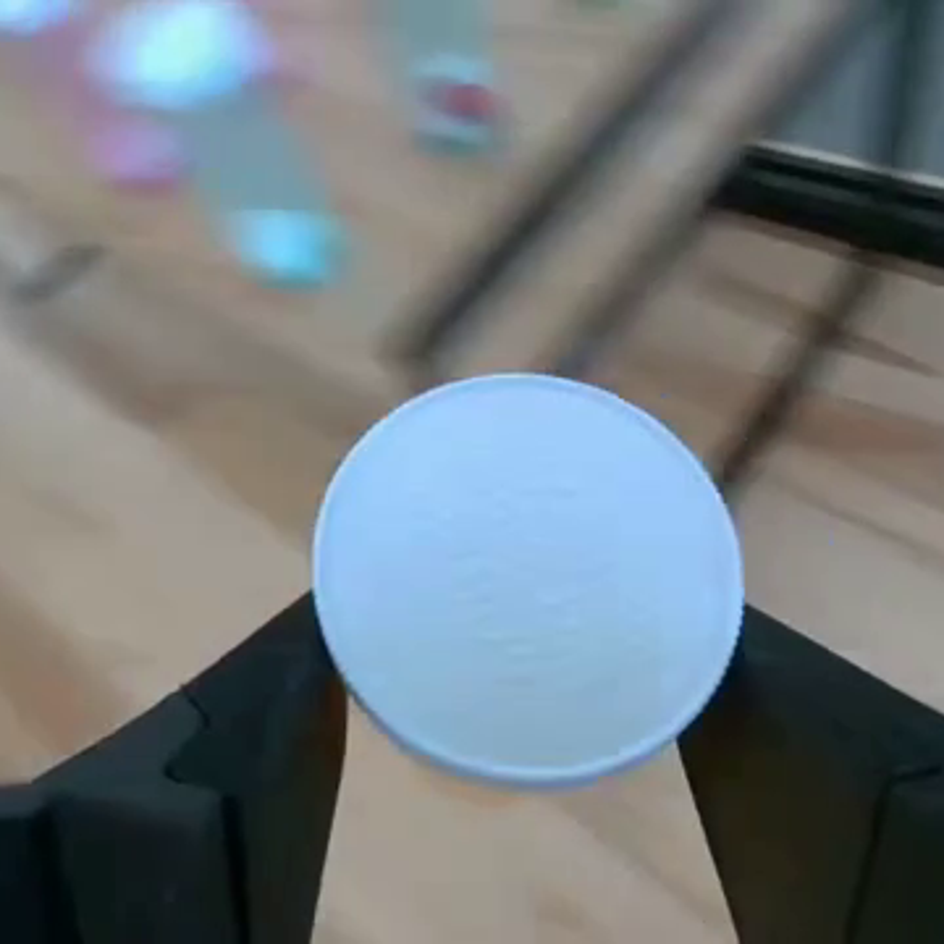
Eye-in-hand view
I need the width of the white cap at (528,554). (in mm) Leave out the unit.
45

